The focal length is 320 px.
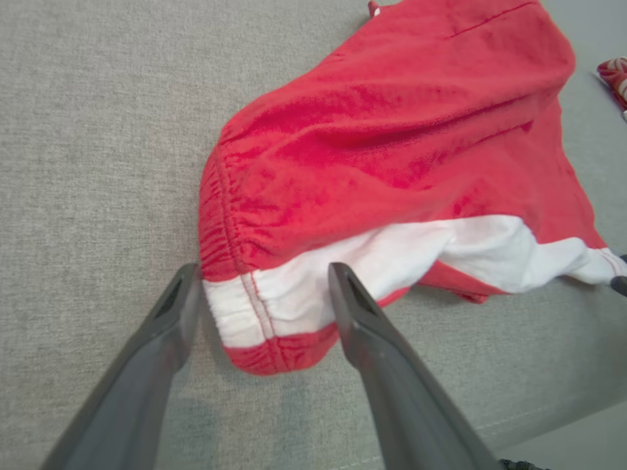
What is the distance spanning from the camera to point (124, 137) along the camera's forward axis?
5.44 inches

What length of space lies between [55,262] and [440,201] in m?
0.162

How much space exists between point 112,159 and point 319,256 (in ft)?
0.333

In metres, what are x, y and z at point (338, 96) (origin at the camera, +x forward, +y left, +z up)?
(0.138, -0.010, 0.058)

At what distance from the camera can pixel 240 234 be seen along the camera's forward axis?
0.103m

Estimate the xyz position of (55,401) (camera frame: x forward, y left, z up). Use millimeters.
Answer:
(96, 90, -58)

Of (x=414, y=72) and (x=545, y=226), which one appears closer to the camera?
(x=414, y=72)

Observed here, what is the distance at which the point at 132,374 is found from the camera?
6.1 cm

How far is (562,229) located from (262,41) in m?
0.226

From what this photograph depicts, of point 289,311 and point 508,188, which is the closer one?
point 289,311

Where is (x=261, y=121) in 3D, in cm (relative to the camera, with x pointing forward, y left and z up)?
(12.9, 2.1, 4.6)

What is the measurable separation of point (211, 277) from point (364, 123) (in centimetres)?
8.5

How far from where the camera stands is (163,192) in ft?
0.446

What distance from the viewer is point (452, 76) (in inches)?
6.80

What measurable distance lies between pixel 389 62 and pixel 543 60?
0.095m

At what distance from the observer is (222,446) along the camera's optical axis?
0.375ft

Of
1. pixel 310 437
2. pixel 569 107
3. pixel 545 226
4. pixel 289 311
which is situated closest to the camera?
pixel 289 311

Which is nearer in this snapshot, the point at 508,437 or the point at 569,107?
the point at 508,437

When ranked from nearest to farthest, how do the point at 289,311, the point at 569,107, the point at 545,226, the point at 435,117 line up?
the point at 289,311
the point at 435,117
the point at 545,226
the point at 569,107

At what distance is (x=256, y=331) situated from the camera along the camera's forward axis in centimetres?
10.0

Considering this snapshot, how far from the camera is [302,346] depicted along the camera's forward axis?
0.104 meters

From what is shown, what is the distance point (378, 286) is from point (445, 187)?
2.63 inches

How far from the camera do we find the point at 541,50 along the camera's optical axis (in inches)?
7.53
